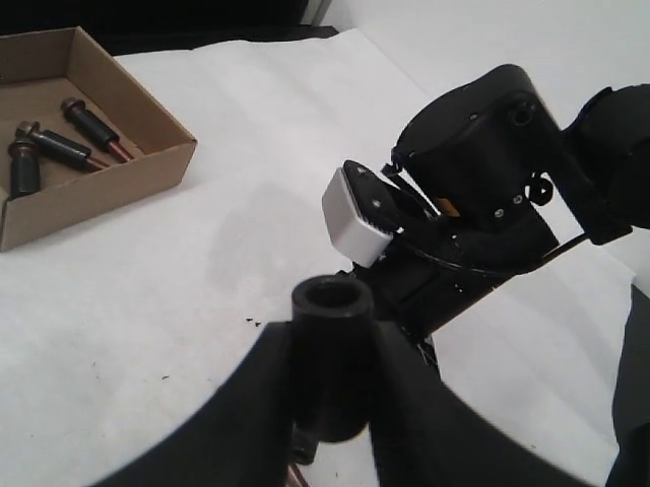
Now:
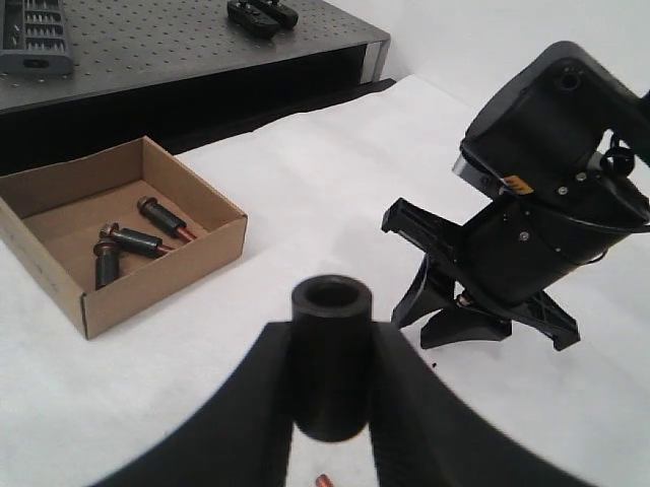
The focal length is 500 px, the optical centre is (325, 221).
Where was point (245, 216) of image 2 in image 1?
[194, 141]
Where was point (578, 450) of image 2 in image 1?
[482, 406]
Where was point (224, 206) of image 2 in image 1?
[171, 126]
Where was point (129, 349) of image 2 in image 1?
[51, 269]
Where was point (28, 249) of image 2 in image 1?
out of view
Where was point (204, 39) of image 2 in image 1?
out of view
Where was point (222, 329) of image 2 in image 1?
[159, 260]
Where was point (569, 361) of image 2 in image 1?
[478, 326]
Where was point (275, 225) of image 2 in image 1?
[216, 157]
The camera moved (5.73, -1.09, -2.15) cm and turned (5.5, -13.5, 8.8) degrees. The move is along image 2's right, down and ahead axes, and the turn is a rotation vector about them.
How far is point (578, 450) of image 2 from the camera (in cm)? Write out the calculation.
Match in image 1: (482, 406)
Lens distortion: small
Corrected for the turn = (482, 406) rotated by (-5.5, 13.5, -8.8) degrees = (672, 449)
Shift in x = 672 − 578 = 94 px
Pixels from centre = 672 − 325 = 347 px
Depth = (focal length × move right − pixels from centre × move ahead) ÷ shift = (500 × 5.73 − 347 × (-2.15)) ÷ 94 = (2865 − (-746.05)) ÷ 94 = 3611.05 ÷ 94 = 38.4 cm
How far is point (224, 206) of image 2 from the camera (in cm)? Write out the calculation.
Match in image 1: (171, 126)
Lens distortion: small
Corrected for the turn = (171, 126) rotated by (-5.5, 13.5, -8.8) degrees = (286, 193)
Shift in x = 286 − 224 = 62 px
Pixels from centre = 286 − 325 = -39 px
Depth = (focal length × move right − pixels from centre × move ahead) ÷ shift = (500 × 5.73 − (-39) × (-2.15)) ÷ 62 = (2865 − 83.85) ÷ 62 = 2781.15 ÷ 62 = 44.9 cm
